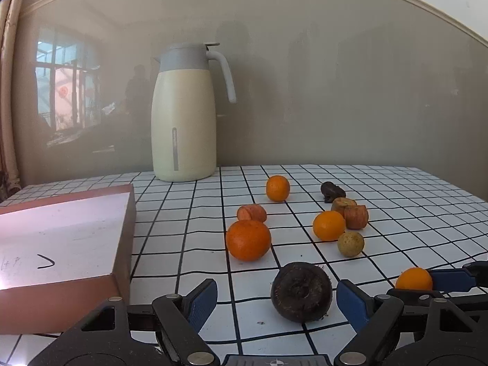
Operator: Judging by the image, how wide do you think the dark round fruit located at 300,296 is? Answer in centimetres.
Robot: 4.4
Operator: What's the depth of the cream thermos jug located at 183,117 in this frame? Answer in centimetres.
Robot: 42.0
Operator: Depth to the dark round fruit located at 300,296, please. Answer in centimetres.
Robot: 17.2
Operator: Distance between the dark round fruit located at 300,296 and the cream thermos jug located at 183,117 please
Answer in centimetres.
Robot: 39.1
